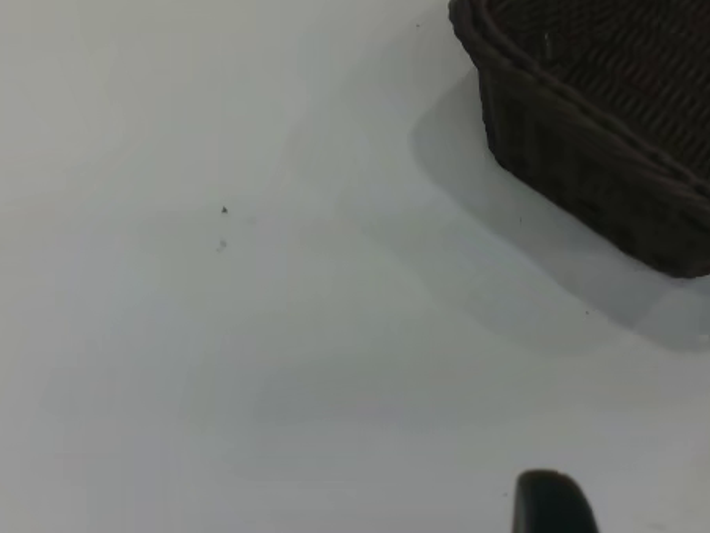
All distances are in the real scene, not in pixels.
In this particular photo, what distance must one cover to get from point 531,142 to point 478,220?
0.178 feet

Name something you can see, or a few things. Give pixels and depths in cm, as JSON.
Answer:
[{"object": "basket", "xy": [671, 91], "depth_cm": 52.4}]

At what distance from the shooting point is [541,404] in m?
0.454

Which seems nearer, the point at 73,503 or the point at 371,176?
the point at 73,503

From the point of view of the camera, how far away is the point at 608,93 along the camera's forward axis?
52.7 centimetres

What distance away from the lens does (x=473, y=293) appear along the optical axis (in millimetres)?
483

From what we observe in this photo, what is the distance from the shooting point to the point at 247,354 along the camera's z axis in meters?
0.466

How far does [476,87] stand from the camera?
547mm

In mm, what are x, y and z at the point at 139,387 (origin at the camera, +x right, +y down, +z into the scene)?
(-103, 58, 457)

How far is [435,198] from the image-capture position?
0.511 m

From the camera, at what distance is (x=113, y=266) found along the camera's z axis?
48.9cm

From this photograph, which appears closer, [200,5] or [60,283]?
[60,283]

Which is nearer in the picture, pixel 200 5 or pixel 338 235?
pixel 338 235

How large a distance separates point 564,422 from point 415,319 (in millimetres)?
87

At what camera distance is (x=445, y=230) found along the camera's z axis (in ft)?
1.645

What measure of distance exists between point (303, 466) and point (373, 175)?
16.5 cm

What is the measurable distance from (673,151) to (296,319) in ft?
0.707

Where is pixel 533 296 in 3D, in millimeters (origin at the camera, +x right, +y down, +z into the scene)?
(90, 15, 483)
